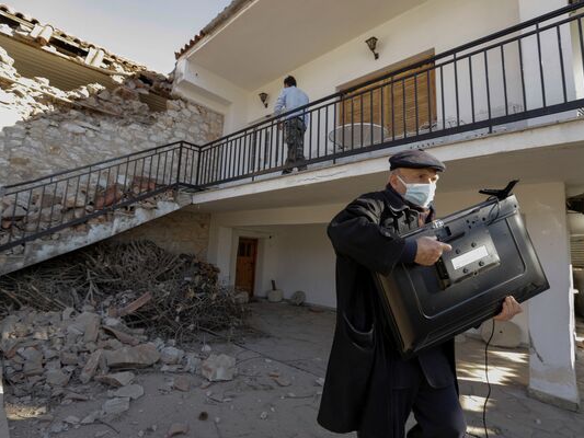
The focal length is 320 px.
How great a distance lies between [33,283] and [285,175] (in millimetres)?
3951

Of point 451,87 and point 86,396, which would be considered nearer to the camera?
point 86,396

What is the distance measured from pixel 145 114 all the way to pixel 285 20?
3.72 meters

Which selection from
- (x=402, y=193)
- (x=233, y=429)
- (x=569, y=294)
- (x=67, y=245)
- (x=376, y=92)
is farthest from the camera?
(x=376, y=92)

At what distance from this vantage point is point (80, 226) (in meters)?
4.87

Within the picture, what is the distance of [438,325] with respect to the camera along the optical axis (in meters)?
1.29

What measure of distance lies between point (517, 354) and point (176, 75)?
351 inches

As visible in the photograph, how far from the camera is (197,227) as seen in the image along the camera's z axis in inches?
320

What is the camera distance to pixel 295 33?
21.1 ft

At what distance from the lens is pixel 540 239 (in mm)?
3575

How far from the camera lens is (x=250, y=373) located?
374 centimetres

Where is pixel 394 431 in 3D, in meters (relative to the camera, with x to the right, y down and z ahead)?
(0.42, 0.87, 1.30)

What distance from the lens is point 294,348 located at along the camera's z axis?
4.91 metres

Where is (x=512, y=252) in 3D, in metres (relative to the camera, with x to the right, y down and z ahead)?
(0.98, 0.15, 1.43)

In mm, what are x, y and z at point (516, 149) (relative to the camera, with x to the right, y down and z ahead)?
(1910, -592, 2716)

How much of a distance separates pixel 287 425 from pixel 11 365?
9.15 feet

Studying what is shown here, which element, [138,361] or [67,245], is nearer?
[138,361]

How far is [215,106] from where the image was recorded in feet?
27.6

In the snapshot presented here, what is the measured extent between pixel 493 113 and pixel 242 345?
492 centimetres

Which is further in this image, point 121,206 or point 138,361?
point 121,206

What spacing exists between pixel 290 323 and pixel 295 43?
5.88 metres

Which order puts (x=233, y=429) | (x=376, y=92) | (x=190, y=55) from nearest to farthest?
1. (x=233, y=429)
2. (x=376, y=92)
3. (x=190, y=55)

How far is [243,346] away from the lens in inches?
186
